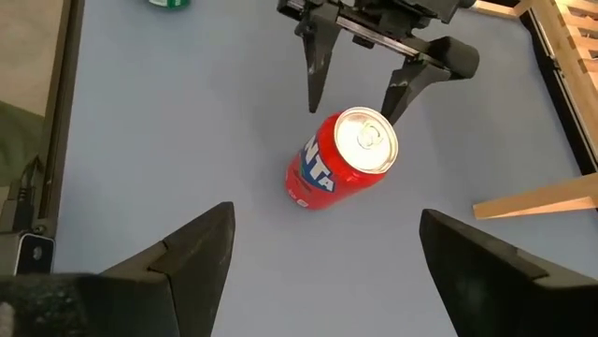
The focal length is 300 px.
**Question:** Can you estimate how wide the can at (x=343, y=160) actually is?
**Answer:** ~6.3 cm

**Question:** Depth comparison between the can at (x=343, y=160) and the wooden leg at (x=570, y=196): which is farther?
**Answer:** the wooden leg

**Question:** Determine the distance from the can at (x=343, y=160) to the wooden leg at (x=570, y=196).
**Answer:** ~24.7 cm

